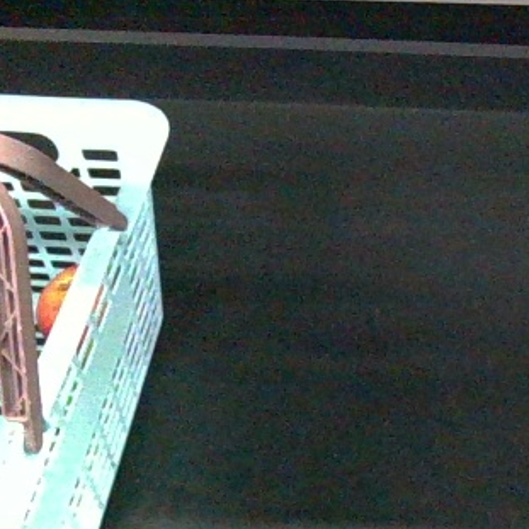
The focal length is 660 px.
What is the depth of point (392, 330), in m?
0.568
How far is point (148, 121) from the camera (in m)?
0.455
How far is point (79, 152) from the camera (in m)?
0.512
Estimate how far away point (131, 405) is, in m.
0.521
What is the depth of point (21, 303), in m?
0.280
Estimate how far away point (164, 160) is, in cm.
43.7
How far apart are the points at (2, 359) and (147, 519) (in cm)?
23.7
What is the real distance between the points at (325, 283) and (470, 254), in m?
0.240
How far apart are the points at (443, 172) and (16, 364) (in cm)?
55.3
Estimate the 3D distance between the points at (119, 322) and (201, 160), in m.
0.126
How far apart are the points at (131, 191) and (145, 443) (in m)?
0.183
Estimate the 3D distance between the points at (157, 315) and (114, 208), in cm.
17.8
